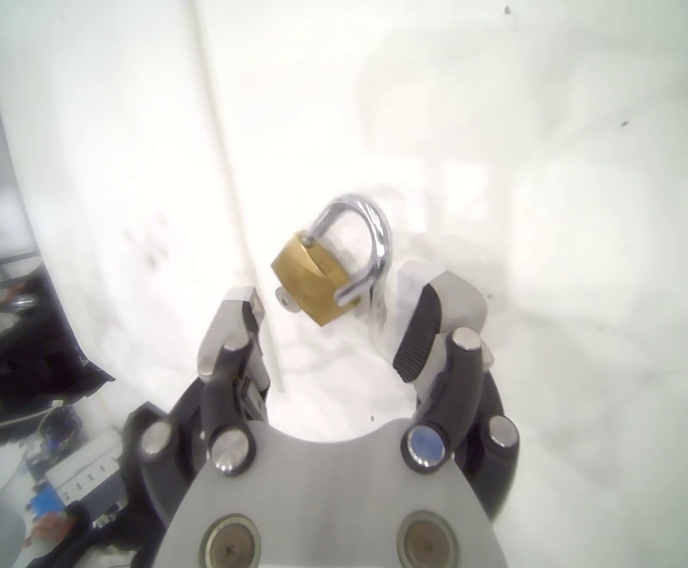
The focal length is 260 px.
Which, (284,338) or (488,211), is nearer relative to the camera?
(488,211)

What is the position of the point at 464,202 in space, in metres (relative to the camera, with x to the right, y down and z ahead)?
(0.047, -0.028, 0.098)

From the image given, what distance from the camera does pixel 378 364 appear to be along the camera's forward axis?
14.3 cm

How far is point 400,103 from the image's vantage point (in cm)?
9.6

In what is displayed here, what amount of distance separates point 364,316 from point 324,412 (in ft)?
0.288

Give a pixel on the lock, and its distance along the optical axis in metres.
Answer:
[313, 281], 0.128 metres

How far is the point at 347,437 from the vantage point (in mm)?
177

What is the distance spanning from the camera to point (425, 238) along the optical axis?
0.358 ft

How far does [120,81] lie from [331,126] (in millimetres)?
167

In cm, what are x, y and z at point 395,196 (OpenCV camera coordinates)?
(2.3, -3.3, 10.9)

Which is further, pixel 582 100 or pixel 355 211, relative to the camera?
pixel 355 211

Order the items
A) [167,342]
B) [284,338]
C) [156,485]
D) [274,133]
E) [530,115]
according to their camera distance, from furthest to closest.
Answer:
[167,342], [284,338], [274,133], [530,115], [156,485]

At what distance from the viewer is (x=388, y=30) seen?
0.090 meters

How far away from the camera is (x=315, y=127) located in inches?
4.49

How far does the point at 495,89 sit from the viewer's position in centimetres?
8.2

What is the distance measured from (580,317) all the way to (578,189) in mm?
47

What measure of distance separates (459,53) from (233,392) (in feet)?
0.422

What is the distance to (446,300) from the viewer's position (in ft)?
0.302
